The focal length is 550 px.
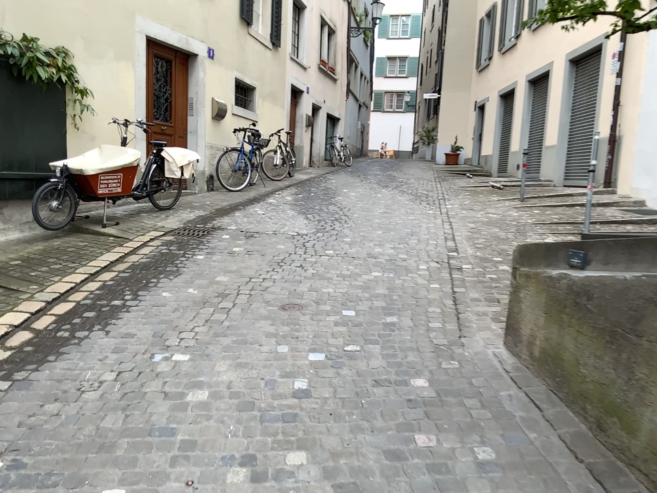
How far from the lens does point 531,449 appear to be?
7.52 ft

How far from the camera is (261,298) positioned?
4.04 meters

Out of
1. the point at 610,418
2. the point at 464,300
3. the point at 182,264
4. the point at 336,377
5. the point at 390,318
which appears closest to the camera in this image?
the point at 610,418

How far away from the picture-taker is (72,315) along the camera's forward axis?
143 inches

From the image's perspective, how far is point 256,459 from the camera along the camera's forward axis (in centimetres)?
222

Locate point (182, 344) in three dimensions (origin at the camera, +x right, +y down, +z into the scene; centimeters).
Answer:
(-84, 58, 326)

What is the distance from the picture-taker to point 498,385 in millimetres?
2781

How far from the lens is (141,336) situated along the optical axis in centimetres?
336

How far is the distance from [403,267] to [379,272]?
0.97 feet

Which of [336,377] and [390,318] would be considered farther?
[390,318]

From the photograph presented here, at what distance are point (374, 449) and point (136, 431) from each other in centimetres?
104

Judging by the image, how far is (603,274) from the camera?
238 cm

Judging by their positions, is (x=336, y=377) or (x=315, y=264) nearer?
(x=336, y=377)

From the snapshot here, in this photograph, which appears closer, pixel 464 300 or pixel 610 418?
pixel 610 418

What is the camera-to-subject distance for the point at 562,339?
2.66m

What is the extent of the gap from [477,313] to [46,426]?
2.69 m

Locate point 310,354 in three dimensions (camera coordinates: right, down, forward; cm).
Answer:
(-7, 61, 313)

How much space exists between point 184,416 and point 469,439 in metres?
1.28

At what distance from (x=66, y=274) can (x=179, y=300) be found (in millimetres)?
1128

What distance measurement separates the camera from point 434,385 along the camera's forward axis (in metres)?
2.80

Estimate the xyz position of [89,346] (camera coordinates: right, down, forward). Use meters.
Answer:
(-1.37, 0.59, 3.21)

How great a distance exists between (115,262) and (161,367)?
210 centimetres

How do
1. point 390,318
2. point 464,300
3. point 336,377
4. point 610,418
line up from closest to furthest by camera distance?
point 610,418 → point 336,377 → point 390,318 → point 464,300
